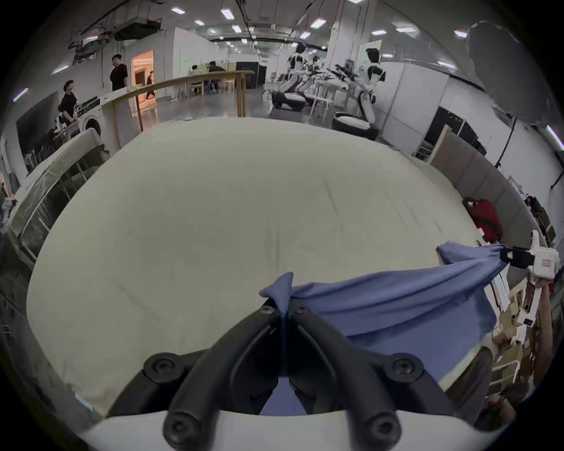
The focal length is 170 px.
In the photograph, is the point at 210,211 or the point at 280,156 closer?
the point at 210,211

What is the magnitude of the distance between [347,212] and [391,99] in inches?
139.66

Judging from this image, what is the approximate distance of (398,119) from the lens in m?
2.14

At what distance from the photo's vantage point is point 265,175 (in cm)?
39.9

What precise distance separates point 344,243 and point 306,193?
0.14 m

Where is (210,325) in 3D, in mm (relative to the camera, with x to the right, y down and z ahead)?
(-90, 125, 174)

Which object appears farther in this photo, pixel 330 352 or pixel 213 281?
pixel 213 281

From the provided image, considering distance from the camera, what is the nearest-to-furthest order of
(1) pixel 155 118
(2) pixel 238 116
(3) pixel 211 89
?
1. (2) pixel 238 116
2. (1) pixel 155 118
3. (3) pixel 211 89

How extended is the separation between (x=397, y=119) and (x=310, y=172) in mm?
3202

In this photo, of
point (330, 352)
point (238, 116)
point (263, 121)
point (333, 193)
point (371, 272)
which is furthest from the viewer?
point (238, 116)

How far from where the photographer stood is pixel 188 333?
0.526 feet

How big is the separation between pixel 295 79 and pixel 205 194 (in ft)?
11.85

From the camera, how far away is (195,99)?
3.76m

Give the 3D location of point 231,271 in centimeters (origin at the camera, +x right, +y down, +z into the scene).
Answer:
(-7.4, 6.5, 22.8)

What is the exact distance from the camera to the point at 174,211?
28.7 centimetres

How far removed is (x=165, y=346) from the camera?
0.460 ft

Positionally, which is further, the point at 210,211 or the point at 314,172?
the point at 314,172

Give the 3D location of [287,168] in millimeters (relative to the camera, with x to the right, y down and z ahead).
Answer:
(15, -155, 434)

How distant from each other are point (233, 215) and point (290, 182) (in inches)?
6.57

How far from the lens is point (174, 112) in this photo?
282.3cm

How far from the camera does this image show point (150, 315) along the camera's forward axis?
161 millimetres

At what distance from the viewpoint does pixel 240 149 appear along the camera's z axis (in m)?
0.49

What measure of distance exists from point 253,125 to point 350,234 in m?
0.67
